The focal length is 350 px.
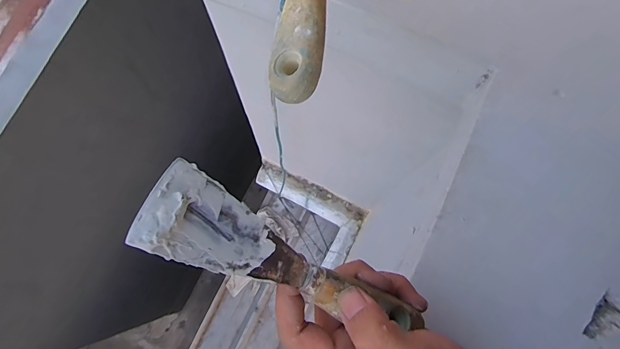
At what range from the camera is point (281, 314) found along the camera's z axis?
7.60 inches

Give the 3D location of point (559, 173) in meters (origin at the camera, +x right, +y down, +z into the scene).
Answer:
(0.231, -0.001, 0.327)

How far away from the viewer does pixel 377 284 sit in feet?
0.699

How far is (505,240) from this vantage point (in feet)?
0.978

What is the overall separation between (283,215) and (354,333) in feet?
6.537

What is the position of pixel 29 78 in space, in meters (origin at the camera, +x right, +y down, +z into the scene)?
(-1.277, -0.435, 1.608)

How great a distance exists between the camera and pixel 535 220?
30.8 centimetres

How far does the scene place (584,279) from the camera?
294mm

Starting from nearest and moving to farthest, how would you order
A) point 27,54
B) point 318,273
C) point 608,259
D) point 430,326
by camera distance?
point 318,273
point 430,326
point 608,259
point 27,54

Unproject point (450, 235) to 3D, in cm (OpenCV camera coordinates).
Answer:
(11.6, 5.0, 29.0)

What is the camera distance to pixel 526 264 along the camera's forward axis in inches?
11.55

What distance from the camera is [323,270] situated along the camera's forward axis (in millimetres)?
195

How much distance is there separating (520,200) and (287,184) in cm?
94.5

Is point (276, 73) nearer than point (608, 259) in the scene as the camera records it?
Yes

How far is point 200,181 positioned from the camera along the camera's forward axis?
178mm

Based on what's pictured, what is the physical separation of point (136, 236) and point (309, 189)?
108.9cm

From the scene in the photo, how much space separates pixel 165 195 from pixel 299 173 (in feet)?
3.486

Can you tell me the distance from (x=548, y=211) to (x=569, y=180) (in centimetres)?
4.2

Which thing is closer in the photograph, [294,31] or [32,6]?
[294,31]

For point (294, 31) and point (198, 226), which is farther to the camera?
point (294, 31)

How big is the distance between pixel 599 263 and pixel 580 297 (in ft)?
0.117

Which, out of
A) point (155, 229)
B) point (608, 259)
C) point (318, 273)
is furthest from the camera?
point (608, 259)

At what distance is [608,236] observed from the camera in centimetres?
30.7
